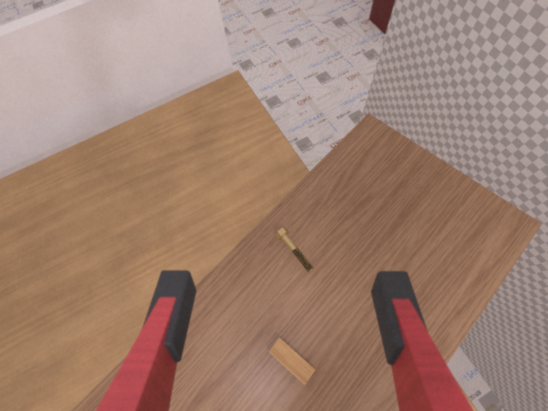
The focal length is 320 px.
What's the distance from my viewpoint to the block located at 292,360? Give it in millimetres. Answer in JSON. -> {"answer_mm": 367}
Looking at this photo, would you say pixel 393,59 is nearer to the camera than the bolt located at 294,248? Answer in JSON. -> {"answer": false}
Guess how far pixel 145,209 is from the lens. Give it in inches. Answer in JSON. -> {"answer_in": 18.4}
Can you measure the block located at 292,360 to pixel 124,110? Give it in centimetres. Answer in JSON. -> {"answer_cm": 51.6}
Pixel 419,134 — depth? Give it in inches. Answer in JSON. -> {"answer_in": 30.2}
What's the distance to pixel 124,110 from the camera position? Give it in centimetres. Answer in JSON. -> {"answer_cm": 59.1}
